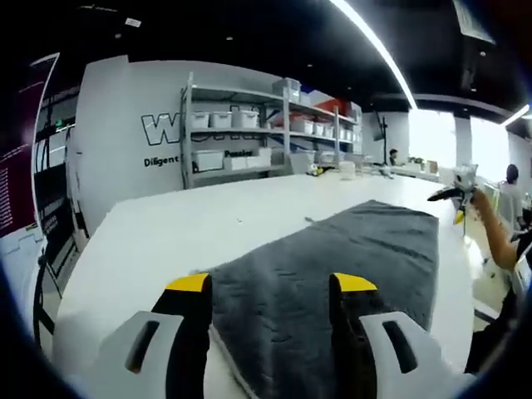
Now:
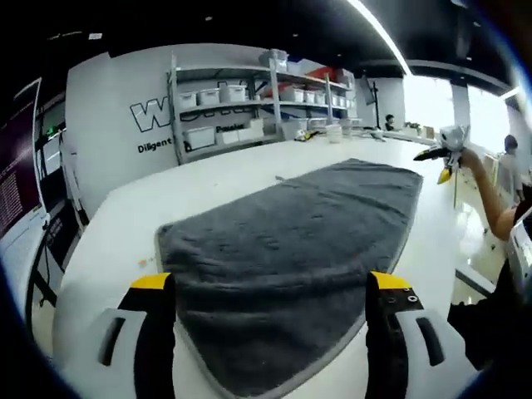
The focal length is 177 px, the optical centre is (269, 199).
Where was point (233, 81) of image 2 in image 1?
[245, 106]
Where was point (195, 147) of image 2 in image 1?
[203, 169]
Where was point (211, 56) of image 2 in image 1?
[227, 79]
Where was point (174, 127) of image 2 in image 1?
[183, 145]
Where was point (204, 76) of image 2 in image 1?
[218, 98]
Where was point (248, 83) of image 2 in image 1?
[260, 110]
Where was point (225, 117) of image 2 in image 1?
[235, 142]
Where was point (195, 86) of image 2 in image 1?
[208, 106]
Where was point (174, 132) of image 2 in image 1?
[182, 151]
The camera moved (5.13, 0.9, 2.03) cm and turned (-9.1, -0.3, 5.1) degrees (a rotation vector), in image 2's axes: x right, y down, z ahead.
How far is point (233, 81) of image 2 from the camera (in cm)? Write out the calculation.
Match in image 1: (245, 106)
Lens distortion: too large to triangulate
Estimated depth ~ 246.2 cm
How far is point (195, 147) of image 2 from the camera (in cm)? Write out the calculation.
Match in image 1: (203, 169)
Lens distortion: too large to triangulate
Estimated depth ~ 209.9 cm
